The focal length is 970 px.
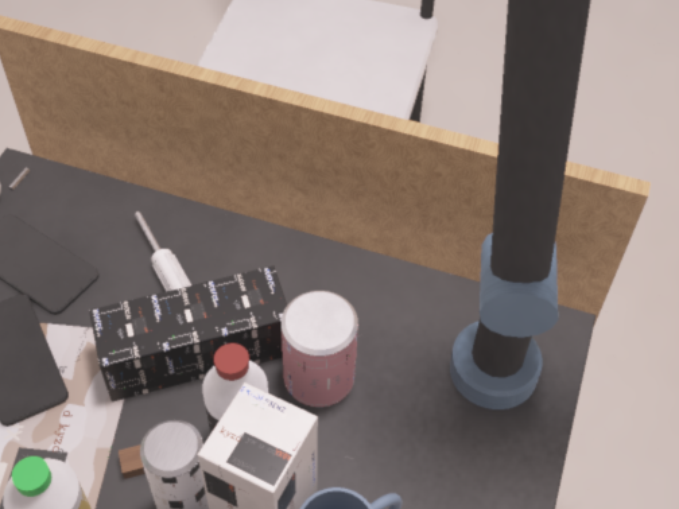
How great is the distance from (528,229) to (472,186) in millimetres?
270

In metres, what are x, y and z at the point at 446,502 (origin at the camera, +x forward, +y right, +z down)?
(0.944, 0.103, 0.240)

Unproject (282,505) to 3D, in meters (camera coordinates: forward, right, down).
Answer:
(0.789, -0.046, 0.203)

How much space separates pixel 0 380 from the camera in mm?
1003

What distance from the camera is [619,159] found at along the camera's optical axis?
2.424 m

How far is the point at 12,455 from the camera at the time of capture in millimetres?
962

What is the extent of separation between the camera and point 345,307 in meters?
0.945

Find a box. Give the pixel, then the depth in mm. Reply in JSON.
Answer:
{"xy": [186, 331], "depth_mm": 967}

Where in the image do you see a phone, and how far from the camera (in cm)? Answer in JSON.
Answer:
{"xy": [15, 360], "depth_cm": 101.7}

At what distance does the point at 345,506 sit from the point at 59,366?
349 millimetres

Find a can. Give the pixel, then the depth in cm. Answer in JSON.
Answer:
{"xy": [319, 348], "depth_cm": 91.7}

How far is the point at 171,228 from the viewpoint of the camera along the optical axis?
113.9cm

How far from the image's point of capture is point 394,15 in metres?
2.034

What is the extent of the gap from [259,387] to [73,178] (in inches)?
17.74

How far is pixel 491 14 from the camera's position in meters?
2.753

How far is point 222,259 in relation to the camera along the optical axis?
1.114m

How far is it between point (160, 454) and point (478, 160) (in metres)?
0.449
